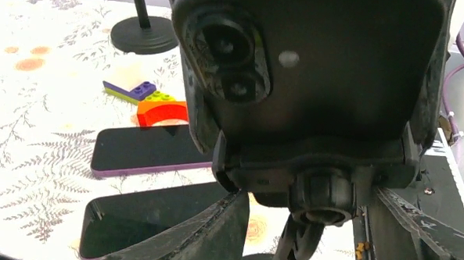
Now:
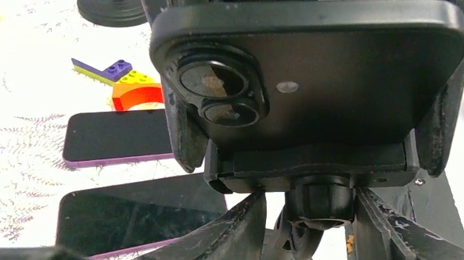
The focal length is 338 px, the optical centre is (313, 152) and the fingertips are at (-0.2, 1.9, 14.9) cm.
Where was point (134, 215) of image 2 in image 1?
[153, 218]
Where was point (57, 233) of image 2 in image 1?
[82, 235]
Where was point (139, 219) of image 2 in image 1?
[157, 222]
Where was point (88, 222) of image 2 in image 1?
[110, 224]
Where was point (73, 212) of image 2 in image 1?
[97, 216]
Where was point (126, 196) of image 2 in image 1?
[145, 202]
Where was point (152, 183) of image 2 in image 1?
[169, 190]
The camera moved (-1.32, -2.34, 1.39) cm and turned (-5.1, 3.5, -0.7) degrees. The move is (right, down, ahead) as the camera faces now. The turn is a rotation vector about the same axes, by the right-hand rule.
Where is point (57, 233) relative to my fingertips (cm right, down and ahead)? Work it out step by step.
In image 1: (82, 235)
Lens distortion: small
Without the rotation = (82, 235) rotated by (5.1, -3.5, 0.7) degrees = (54, 204)
Disparity in y = 204 − 233 = -29 px
Pixels from centre = 204 − 152 = 52 px
Depth = (focal length × move down − pixels from centre × move ahead) / disparity = (338 × (-2.34) − 52 × 1.39) / (-29) = (-790.92 − 72.28) / (-29) = -863.2 / (-29) = 29.8 cm
Right of the camera ≈ -22.9 cm
Down from the camera ≈ 7.3 cm
From the fingertips = (right, down, depth) − fingertips = (-22.9, 7.3, 29.8) − (-0.2, 1.9, 14.9) = (-22.7, 5.4, 14.9) cm
Between the fingers? no
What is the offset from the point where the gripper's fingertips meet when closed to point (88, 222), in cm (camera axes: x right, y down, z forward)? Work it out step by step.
In image 1: (110, 224)
Lens distortion: small
Without the rotation = (110, 224) rotated by (5.1, -3.5, 0.7) degrees = (83, 193)
Disparity in y = 193 − 222 = -29 px
Pixels from centre = 193 − 152 = 41 px
Depth = (focal length × move down − pixels from centre × move ahead) / disparity = (338 × (-2.34) − 41 × 1.39) / (-29) = (-790.92 − 56.99) / (-29) = -847.91 / (-29) = 29.2 cm
Right of the camera ≈ -19.7 cm
Down from the camera ≈ 6.1 cm
From the fingertips = (right, down, depth) − fingertips = (-19.7, 6.1, 29.2) − (-0.2, 1.9, 14.9) = (-19.5, 4.2, 14.3) cm
Between the fingers? no
